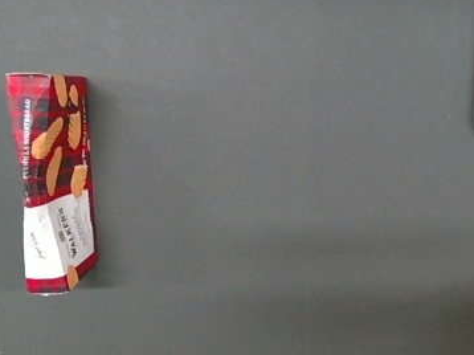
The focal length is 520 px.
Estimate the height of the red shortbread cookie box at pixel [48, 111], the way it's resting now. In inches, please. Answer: approx. 4.2 inches
